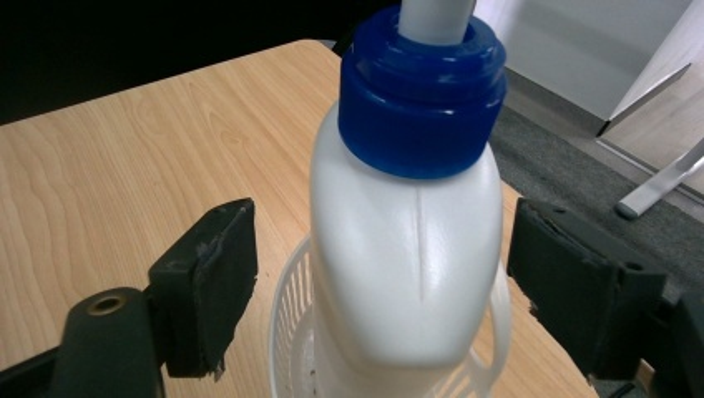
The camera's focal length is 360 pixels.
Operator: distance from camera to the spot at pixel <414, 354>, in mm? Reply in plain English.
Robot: The spot at pixel <414, 354> appears at a camera distance of 72 mm.
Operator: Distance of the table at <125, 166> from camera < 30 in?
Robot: yes
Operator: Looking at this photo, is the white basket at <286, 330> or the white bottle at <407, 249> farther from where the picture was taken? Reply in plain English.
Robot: Of the white basket at <286, 330> and the white bottle at <407, 249>, the more distant from the viewpoint is the white basket.
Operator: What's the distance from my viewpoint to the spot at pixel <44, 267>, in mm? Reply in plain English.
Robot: Relative to the camera, the spot at pixel <44, 267> sits at a depth of 291 mm.
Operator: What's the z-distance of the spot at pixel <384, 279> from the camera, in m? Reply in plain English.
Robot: The range from the camera to the spot at pixel <384, 279> is 0.076 m.
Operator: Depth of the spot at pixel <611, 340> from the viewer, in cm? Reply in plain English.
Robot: The spot at pixel <611, 340> lies at roughly 6.7 cm from the camera.
